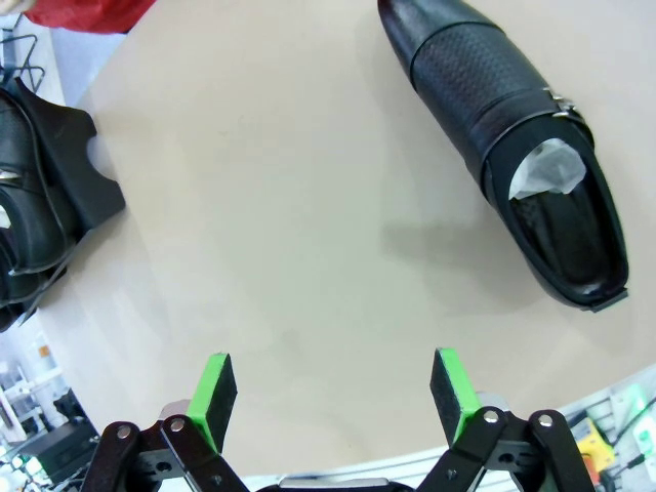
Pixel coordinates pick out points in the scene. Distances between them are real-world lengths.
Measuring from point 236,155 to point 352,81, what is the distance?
0.435 ft

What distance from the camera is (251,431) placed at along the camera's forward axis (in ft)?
1.414

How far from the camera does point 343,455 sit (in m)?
0.386

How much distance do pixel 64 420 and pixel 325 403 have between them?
3561 millimetres

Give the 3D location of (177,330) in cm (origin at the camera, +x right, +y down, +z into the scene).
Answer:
(-18.7, 9.7, 43.6)

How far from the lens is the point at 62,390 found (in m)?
2.489

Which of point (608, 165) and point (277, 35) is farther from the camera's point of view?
point (277, 35)

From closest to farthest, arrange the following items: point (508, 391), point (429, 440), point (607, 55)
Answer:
1. point (607, 55)
2. point (508, 391)
3. point (429, 440)

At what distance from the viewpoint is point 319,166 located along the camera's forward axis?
31.9 centimetres

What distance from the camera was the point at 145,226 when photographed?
0.418 metres

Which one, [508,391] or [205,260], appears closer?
[508,391]

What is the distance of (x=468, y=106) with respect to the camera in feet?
0.661

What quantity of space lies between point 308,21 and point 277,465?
0.509 meters

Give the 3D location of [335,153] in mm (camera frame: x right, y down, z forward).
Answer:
(7, -86, 310)

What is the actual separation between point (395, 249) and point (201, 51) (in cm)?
28.2

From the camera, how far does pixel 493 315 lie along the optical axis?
29.0 cm

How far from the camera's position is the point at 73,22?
425 millimetres

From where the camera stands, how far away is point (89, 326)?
0.528m

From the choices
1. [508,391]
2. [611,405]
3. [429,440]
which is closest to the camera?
[508,391]

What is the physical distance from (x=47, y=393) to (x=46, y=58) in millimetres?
2955

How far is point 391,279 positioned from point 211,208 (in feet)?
0.642

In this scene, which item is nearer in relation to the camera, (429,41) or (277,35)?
(429,41)

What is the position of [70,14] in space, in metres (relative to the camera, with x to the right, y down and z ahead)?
(-0.416, -0.386, 0.406)
